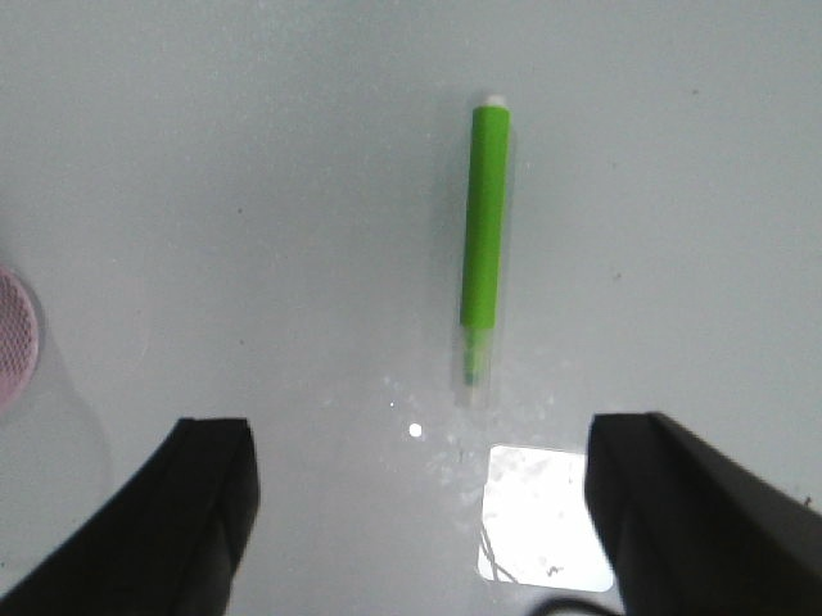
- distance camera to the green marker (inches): 10
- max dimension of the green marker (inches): 5
